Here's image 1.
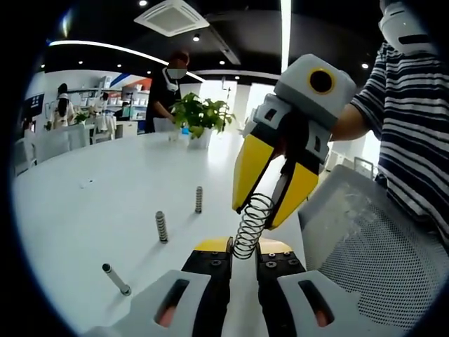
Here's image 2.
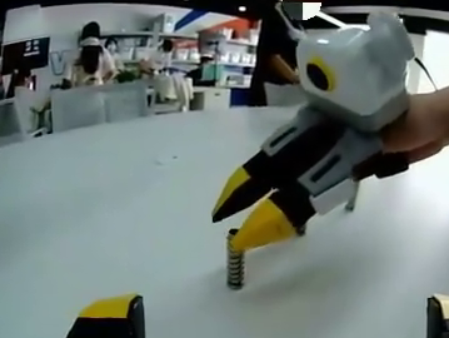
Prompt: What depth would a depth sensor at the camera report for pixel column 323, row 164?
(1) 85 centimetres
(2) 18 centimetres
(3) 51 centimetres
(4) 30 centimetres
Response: (2)

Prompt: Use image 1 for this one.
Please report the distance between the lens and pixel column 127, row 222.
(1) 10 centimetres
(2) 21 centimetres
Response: (2)

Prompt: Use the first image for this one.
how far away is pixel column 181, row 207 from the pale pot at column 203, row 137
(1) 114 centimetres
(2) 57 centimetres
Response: (2)

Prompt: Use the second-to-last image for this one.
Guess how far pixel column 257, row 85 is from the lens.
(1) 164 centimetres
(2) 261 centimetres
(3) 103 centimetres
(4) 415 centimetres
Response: (4)

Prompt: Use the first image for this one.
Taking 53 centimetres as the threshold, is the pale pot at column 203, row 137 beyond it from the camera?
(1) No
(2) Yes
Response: (2)

